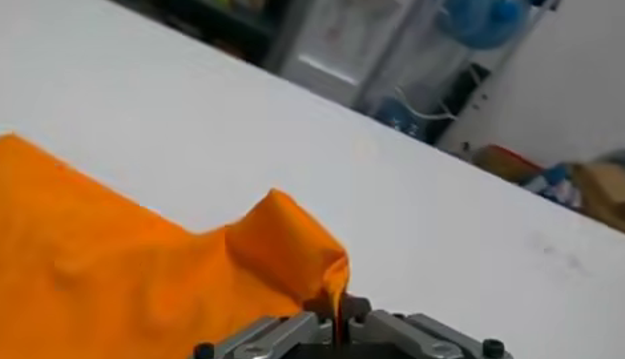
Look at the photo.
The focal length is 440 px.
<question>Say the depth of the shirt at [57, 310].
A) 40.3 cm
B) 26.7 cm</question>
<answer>B</answer>
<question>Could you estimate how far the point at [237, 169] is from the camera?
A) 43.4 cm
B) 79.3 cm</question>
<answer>A</answer>
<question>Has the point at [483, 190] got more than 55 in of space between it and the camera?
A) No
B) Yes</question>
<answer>A</answer>
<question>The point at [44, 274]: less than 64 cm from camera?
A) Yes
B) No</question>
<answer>A</answer>
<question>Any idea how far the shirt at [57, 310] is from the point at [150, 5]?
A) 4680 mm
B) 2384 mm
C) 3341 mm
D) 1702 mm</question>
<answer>D</answer>
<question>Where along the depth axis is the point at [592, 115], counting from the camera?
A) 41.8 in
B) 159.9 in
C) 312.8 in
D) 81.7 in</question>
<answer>D</answer>
